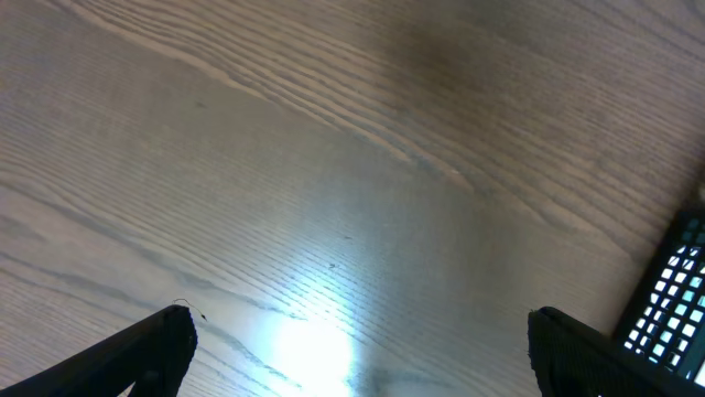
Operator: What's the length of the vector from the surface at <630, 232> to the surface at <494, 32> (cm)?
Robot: 22.9 cm
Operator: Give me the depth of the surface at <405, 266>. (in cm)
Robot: 34.7 cm
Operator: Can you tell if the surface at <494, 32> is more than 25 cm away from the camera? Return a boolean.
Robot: true
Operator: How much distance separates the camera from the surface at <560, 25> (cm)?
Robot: 33.3 cm
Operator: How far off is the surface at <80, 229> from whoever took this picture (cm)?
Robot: 36.4 cm
